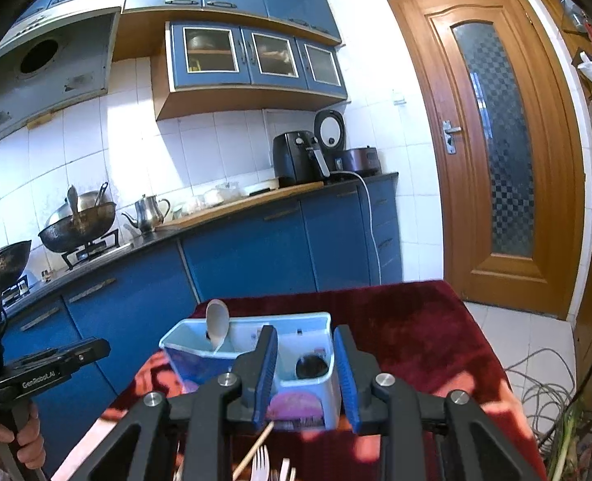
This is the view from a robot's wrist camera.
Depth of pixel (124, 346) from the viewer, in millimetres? 534 millimetres
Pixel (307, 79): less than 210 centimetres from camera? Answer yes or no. Yes
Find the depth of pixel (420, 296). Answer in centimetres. 41.8 centimetres
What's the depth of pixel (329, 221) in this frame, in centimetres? 104.9 centimetres
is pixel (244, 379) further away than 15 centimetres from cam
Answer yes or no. No
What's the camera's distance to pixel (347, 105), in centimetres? 145.7 centimetres
